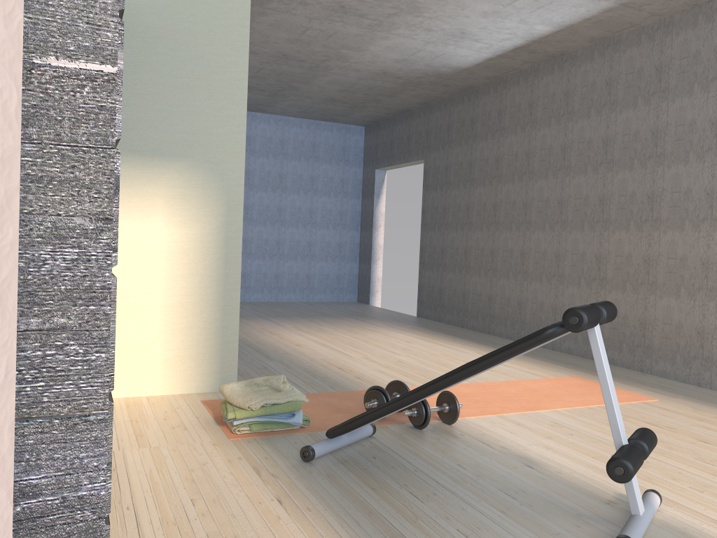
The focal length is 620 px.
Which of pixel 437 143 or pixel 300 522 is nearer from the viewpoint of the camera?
pixel 300 522

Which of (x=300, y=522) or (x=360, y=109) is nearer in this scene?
(x=300, y=522)

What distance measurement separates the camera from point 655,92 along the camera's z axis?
4867 millimetres

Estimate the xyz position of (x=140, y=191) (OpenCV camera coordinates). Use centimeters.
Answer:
(-122, -43, 348)

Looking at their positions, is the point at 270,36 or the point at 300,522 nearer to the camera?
the point at 300,522

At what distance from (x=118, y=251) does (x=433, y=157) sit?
514cm

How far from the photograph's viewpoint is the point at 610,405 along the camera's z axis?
2107mm

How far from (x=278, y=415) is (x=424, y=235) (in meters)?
5.32

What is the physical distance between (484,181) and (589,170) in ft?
5.08

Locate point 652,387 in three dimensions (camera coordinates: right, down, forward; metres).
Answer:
(2.09, 0.84, 4.40)

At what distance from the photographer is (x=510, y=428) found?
3225 millimetres

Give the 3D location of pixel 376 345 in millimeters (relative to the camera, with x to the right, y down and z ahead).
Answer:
(163, 701, 5674)

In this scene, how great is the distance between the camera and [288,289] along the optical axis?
939 centimetres

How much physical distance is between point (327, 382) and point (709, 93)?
3404mm

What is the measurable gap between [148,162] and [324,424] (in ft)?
5.72

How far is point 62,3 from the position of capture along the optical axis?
59cm

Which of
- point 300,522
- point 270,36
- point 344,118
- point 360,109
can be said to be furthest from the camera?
point 344,118

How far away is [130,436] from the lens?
283 centimetres

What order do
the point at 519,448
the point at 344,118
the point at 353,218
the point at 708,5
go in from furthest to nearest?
the point at 353,218 → the point at 344,118 → the point at 708,5 → the point at 519,448

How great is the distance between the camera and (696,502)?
235 cm

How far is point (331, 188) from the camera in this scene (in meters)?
9.59

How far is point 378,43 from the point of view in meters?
5.69

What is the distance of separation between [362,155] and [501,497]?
7.93 metres
